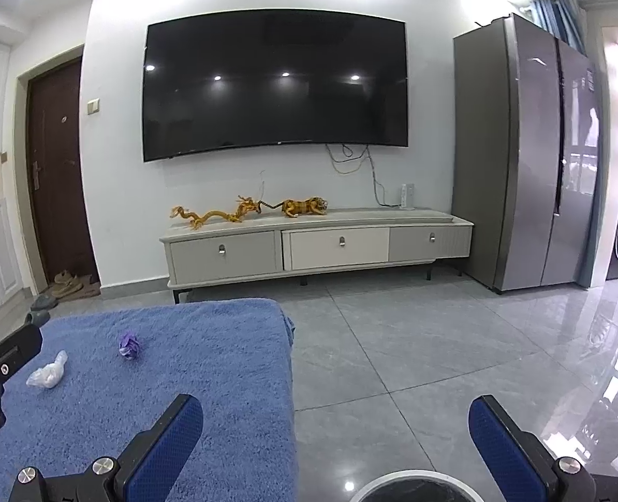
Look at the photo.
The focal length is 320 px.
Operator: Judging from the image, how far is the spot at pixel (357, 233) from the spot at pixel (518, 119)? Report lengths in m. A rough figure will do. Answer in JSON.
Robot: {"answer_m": 1.1}
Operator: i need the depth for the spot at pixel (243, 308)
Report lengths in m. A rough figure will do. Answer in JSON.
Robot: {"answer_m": 0.6}
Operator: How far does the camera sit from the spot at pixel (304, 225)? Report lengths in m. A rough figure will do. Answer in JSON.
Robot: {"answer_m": 1.7}
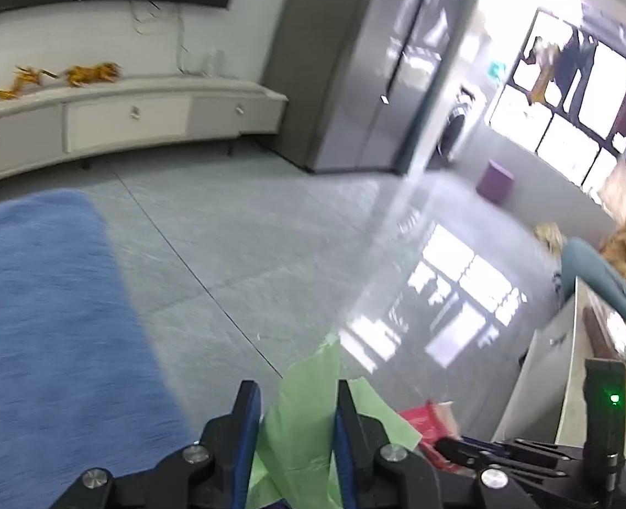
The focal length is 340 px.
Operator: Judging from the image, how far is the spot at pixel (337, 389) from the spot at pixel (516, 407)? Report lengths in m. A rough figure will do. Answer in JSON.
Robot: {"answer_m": 0.9}
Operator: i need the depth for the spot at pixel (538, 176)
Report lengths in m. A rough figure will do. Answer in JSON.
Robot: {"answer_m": 2.9}
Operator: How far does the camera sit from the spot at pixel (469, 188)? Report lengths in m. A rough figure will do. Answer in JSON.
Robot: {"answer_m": 3.2}
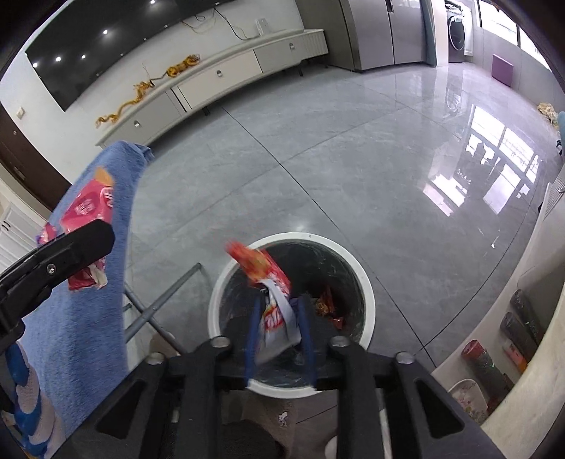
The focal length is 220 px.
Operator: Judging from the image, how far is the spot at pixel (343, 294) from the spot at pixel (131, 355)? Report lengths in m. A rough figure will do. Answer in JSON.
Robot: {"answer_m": 0.8}
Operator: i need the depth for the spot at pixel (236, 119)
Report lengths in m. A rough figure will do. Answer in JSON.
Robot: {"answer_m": 1.2}
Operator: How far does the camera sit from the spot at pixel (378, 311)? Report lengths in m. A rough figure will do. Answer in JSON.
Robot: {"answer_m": 0.5}
